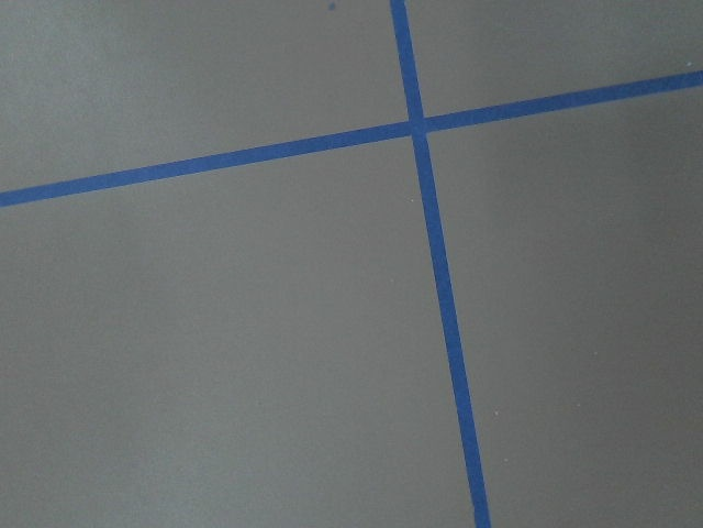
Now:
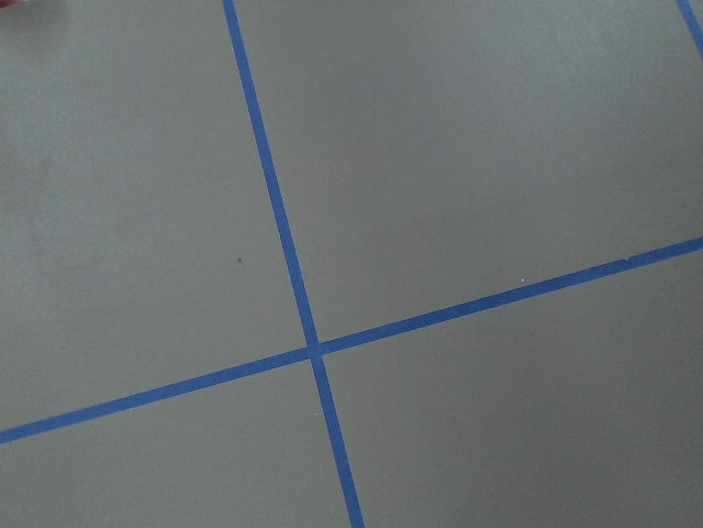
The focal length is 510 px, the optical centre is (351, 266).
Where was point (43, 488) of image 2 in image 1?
[88, 254]
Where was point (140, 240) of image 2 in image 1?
out of view
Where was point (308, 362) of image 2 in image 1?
[408, 139]
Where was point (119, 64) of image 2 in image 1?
out of view
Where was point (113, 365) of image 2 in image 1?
[173, 122]
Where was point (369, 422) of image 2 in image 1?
[475, 217]
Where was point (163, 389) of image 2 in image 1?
[231, 155]
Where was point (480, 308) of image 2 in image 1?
[630, 94]
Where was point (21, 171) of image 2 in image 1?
out of view
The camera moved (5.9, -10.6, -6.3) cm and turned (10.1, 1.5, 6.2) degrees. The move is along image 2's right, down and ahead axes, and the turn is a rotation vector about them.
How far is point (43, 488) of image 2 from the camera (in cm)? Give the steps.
Match in image 1: (88, 254)
Lens distortion: small
Without the rotation = (88, 254) rotated by (-10.1, -1.5, -6.2) degrees = (72, 375)
Parallax in y = 375 - 488 = -113 px
Pixels from centre = 375 - 266 = 109 px
Depth = (focal length * move down - pixels from centre * move ahead) / parallax = (510 * (-10.6) - 109 * (-6.3)) / (-113) = (-5406 - (-686.7)) / (-113) = -4719.3 / (-113) = 41.8 cm
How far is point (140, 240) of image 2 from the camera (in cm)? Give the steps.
Match in image 1: out of view, so can't triangulate
Depth by eye ≈ 44.5 cm
